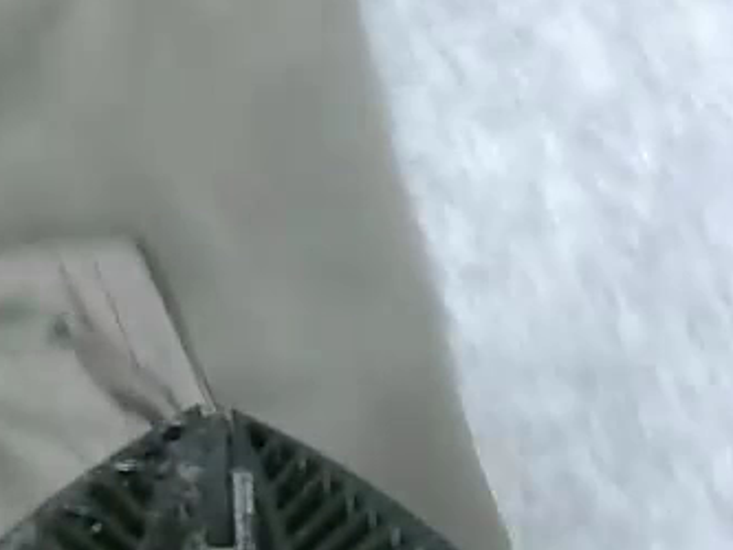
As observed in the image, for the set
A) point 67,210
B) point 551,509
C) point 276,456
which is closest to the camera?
point 276,456

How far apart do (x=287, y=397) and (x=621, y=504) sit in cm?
10.5

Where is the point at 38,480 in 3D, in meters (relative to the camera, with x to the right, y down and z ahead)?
(-0.075, 0.047, 0.224)

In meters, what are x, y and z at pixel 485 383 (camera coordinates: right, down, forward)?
(0.030, 0.028, 0.257)

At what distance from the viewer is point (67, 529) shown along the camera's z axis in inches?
4.02

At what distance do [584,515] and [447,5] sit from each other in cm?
14.3

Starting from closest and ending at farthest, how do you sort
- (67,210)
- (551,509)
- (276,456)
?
(276,456) → (67,210) → (551,509)

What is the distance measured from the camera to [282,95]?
22.1cm

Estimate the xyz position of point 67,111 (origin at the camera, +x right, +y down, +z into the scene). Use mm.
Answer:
(-63, -34, 207)

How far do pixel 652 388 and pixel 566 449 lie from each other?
0.03 metres

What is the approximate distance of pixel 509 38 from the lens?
236 mm

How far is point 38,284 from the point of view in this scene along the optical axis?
0.21 metres

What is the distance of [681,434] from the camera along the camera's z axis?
28.2 cm

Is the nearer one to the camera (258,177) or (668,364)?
(258,177)

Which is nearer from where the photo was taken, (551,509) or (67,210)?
(67,210)

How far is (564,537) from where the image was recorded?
0.28m

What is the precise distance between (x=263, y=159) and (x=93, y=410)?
69mm

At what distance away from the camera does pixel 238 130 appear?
22.0 centimetres

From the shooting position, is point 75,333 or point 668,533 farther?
point 668,533

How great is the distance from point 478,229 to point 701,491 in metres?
0.11

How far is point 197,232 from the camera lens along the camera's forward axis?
0.731ft

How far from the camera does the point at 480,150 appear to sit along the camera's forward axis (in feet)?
0.79

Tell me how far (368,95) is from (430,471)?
0.320 feet
